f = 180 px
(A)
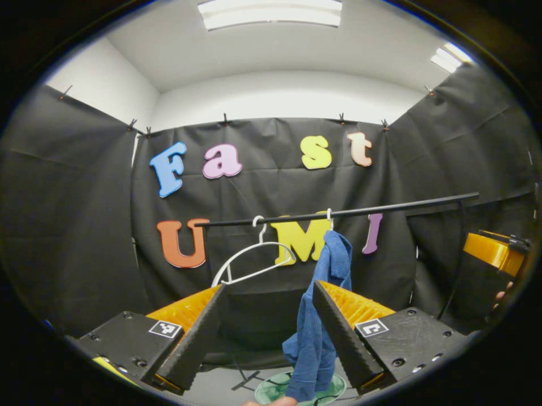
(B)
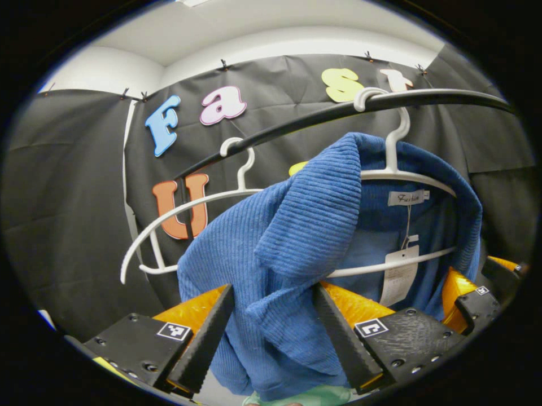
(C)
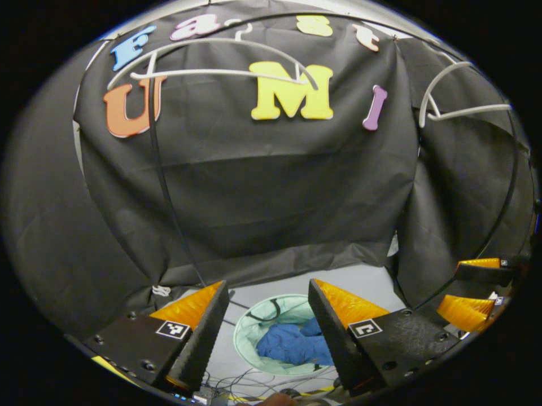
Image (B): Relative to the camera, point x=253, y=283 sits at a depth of 114 mm.
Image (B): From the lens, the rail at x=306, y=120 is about 160 mm away.
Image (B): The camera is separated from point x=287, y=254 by 103 mm.
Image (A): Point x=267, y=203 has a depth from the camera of 907 mm.
